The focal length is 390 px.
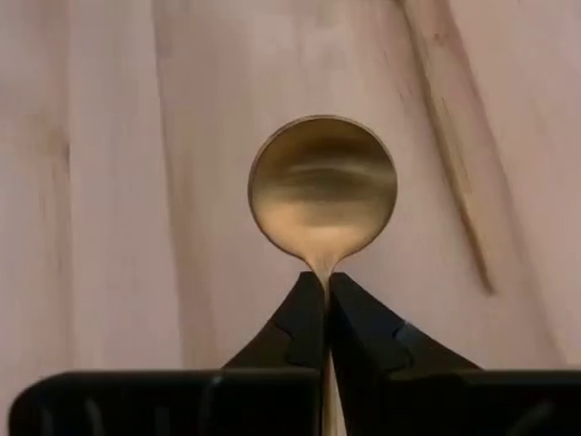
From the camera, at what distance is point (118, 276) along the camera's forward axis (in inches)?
6.25

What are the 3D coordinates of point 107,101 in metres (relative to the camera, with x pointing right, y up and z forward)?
(-0.085, 0.054, 0.180)

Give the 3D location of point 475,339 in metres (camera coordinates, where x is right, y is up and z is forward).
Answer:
(0.066, -0.043, 0.138)

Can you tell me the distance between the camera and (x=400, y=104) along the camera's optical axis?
0.533ft

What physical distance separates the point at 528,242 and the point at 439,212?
0.033 m

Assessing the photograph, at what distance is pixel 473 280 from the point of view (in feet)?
0.468

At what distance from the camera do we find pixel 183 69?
0.587ft

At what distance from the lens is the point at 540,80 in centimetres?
15.8

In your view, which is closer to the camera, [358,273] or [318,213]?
[318,213]

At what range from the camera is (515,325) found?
0.137m

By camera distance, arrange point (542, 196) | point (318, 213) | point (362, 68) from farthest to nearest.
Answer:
point (362, 68) → point (542, 196) → point (318, 213)

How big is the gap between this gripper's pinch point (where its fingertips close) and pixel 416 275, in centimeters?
5.1

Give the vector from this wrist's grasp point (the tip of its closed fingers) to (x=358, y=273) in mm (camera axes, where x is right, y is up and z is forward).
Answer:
(15, -2, 39)

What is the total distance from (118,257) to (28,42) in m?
0.123

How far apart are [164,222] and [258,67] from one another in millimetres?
80

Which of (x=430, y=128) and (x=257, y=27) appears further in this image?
(x=257, y=27)

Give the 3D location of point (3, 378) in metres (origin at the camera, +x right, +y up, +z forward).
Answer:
(-0.114, -0.064, 0.154)

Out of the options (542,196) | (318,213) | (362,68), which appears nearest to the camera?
(318,213)

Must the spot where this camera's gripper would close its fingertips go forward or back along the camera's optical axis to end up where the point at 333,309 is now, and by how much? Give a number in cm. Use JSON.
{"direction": "back", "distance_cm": 1.9}

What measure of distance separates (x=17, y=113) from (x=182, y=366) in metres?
0.142

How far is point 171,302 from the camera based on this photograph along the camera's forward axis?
0.504ft

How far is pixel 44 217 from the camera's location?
16.9 cm

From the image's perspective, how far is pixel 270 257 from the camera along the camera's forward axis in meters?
0.153

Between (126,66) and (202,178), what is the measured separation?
70 millimetres

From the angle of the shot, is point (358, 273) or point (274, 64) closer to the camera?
point (358, 273)

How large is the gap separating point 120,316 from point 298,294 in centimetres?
9.8

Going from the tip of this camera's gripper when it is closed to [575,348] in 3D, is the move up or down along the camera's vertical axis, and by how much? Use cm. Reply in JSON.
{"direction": "down", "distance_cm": 2.6}
